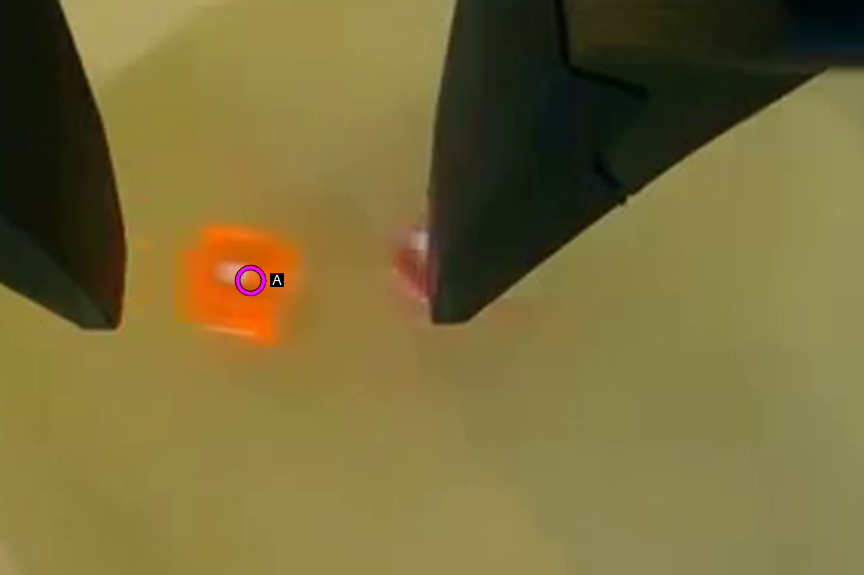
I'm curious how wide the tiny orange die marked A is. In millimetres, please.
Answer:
19 millimeters.
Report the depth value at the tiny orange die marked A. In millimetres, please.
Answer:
158 millimeters.
